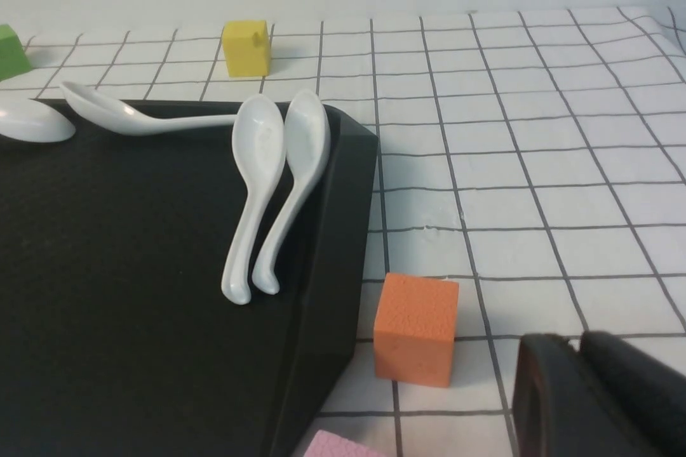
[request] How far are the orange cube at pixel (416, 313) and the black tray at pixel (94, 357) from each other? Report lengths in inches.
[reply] 6.4 inches.
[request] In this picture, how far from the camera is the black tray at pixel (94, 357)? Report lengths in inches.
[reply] 11.3 inches.
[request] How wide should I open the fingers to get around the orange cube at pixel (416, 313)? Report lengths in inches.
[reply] 1.3 inches.
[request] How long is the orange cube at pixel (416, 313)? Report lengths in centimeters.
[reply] 4.8 centimeters.
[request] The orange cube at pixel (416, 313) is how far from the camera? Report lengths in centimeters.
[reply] 25.3 centimeters.
